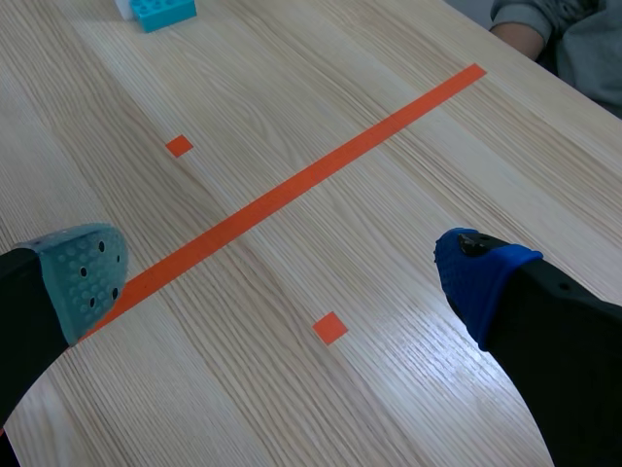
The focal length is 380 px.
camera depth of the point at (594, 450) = 6.4 cm
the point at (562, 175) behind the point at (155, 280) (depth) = 7.3 cm
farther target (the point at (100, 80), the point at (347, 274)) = the point at (100, 80)
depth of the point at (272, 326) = 28.5 cm
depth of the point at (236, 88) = 39.4 cm
